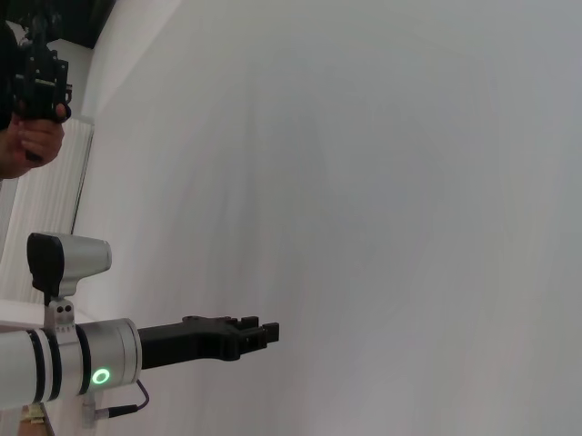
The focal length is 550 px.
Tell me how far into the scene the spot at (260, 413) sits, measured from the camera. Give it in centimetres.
75.0 cm
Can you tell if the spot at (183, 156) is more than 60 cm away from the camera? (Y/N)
Y
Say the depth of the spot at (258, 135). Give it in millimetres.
920 mm
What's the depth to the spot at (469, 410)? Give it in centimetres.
48.8 cm
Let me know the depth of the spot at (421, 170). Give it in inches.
23.1 in
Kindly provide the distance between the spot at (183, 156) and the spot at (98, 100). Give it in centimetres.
144.4 cm
